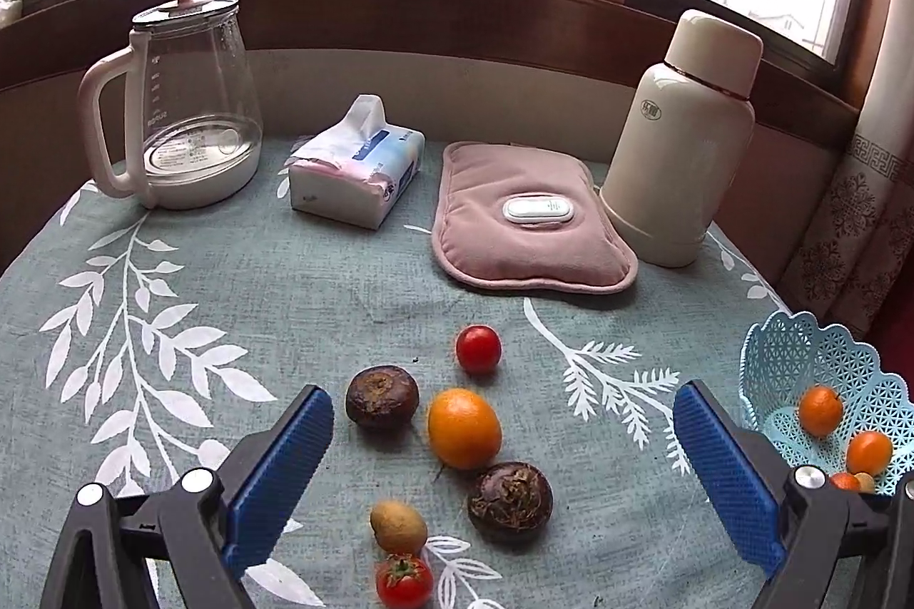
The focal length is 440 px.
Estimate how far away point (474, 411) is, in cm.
21.4
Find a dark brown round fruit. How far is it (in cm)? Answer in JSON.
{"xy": [509, 502], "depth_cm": 18.8}
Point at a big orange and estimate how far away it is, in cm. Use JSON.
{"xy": [465, 434], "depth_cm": 20.8}
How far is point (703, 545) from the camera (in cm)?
19.4
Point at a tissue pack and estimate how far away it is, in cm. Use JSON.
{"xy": [350, 173], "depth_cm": 34.8}
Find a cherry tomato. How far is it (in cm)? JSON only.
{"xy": [402, 576], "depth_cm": 14.5}
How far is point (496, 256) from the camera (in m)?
0.337
